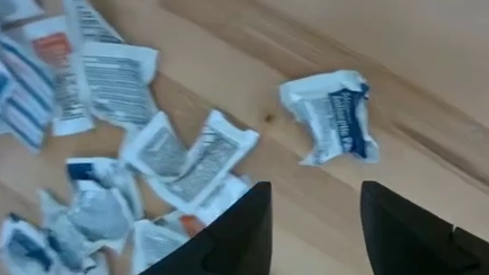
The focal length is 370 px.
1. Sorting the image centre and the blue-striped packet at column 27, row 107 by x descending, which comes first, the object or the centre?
the centre
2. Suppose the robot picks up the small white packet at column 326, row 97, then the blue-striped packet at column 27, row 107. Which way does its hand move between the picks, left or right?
left
